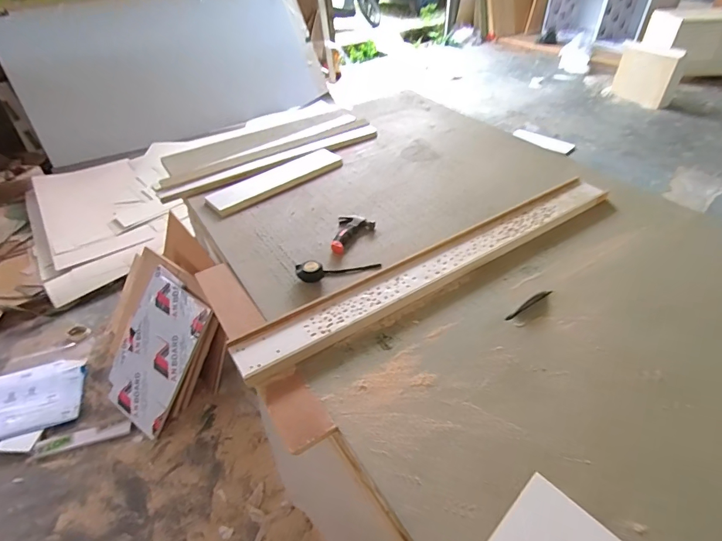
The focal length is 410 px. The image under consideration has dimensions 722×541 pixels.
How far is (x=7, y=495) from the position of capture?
1.384 metres

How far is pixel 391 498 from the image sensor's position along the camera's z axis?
633mm

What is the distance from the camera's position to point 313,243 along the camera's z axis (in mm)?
1114

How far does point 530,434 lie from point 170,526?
3.967 ft

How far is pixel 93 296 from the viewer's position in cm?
202.5

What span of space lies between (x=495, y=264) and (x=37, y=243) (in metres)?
2.353

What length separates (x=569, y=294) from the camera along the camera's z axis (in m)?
0.942

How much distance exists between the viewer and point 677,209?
110.7 cm

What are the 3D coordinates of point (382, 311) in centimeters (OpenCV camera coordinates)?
(4.8, 9.3, 91.9)

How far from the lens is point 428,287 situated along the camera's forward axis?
96.6cm

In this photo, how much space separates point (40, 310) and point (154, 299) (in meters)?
0.812

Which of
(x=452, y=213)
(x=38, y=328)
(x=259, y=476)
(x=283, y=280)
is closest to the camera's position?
(x=283, y=280)

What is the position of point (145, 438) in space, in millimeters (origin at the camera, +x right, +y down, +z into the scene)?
(-800, 622, 1513)

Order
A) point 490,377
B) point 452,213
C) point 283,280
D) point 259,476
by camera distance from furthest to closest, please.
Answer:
point 259,476
point 452,213
point 283,280
point 490,377

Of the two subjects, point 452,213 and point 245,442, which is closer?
point 452,213

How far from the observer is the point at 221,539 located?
1.280 m

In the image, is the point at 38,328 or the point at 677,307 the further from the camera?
the point at 38,328

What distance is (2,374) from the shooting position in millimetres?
1728

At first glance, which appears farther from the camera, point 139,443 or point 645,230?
point 139,443

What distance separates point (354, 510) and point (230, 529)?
405 mm

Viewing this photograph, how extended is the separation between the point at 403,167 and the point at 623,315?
32.35 inches

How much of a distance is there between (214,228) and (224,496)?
0.910 meters

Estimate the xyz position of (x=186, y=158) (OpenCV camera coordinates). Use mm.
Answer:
(-642, -412, 1499)
